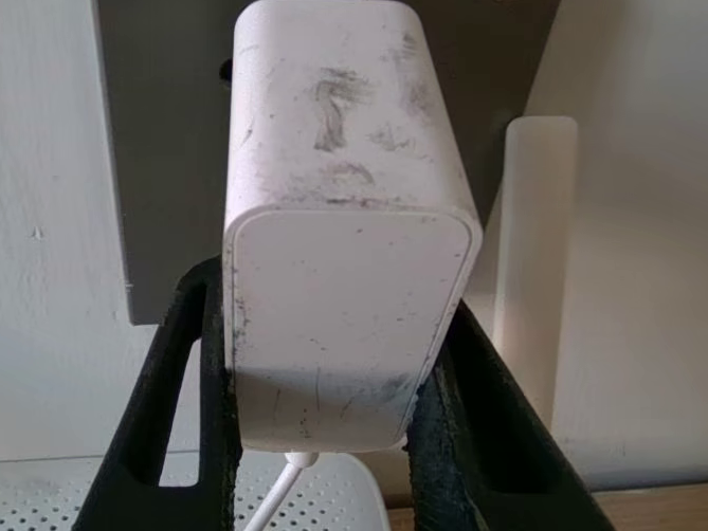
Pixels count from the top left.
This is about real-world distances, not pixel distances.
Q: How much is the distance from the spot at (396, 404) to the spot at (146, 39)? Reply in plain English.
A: The estimated distance from the spot at (146, 39) to the spot at (396, 404) is 8.3cm.
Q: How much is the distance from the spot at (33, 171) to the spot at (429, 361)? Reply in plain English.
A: The estimated distance from the spot at (429, 361) to the spot at (33, 171) is 10.7cm.
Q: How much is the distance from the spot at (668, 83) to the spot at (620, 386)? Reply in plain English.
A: The estimated distance from the spot at (620, 386) to the spot at (668, 83) is 11.7cm.
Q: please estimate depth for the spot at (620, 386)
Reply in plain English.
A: From where the picture was taken, the spot at (620, 386) is about 25.7cm away.
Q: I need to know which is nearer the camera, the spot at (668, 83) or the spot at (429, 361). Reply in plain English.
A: Of the two, the spot at (668, 83) and the spot at (429, 361), the one nearest the camera is the spot at (429, 361).
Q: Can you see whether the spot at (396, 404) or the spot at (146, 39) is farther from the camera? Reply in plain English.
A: Comparing the spot at (146, 39) and the spot at (396, 404), the more distant object is the spot at (146, 39).
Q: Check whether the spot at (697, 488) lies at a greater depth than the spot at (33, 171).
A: Yep.
